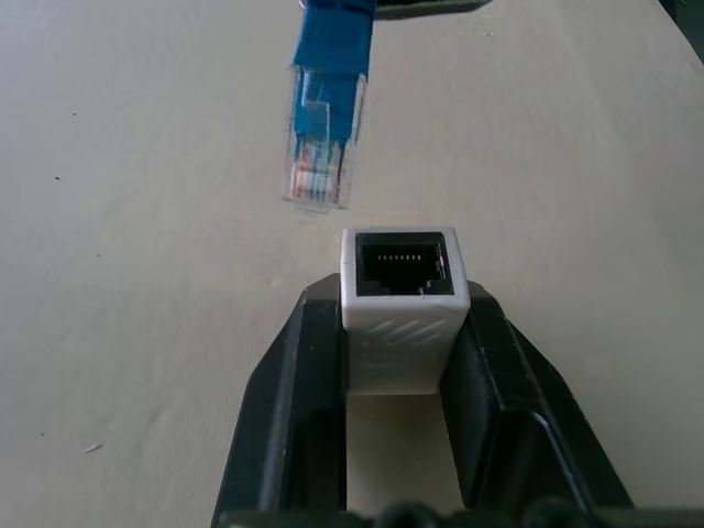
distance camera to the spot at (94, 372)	3.6 inches
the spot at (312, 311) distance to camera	2.9 inches
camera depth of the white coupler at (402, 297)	2.8 inches
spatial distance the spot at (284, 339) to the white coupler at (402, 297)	0.8 inches
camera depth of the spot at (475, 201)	4.8 inches
